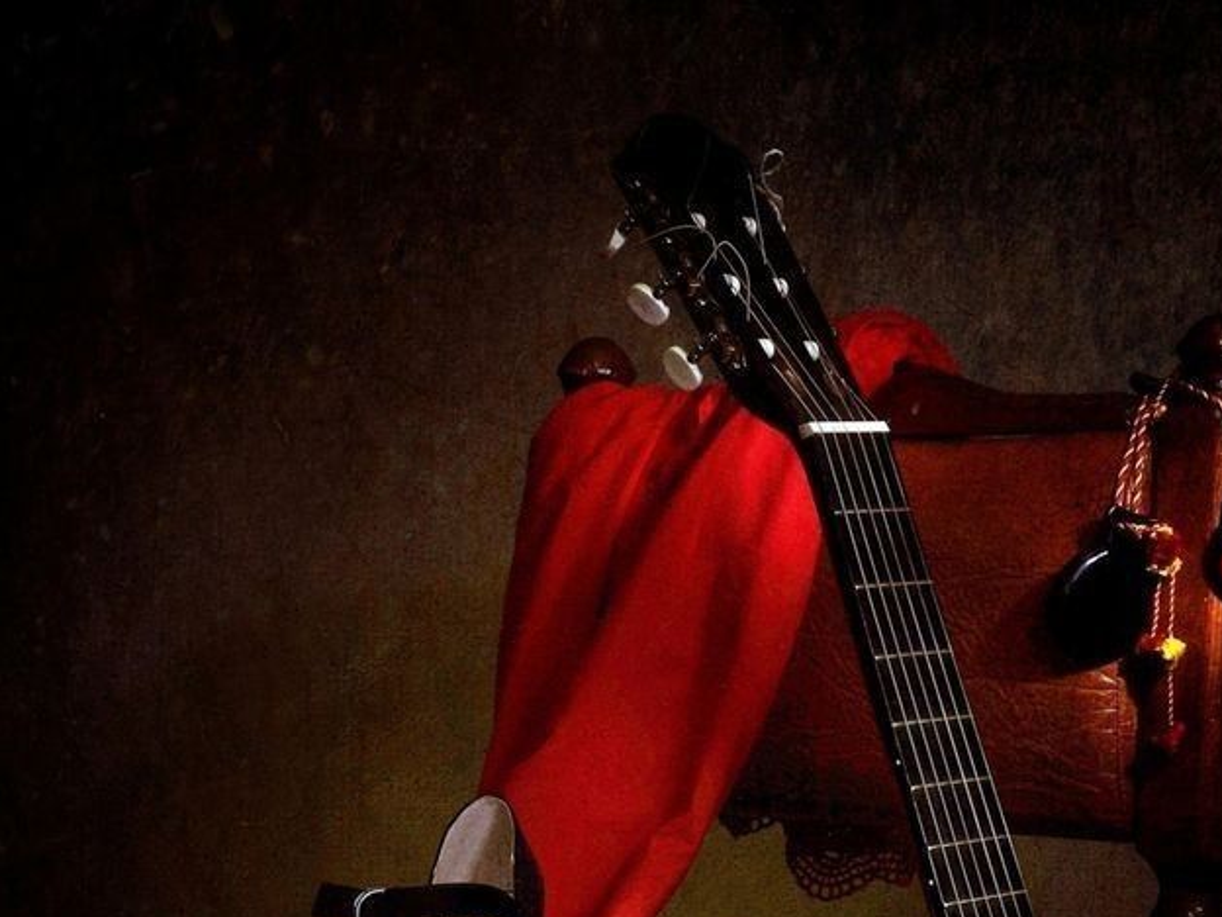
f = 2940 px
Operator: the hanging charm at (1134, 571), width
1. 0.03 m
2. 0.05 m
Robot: 2
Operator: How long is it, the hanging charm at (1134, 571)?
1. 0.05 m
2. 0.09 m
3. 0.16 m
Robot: 3
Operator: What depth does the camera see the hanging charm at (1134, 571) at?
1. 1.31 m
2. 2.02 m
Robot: 1
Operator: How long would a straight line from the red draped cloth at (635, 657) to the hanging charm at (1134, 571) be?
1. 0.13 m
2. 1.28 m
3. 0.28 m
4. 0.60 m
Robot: 3
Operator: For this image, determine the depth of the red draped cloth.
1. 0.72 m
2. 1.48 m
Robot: 2
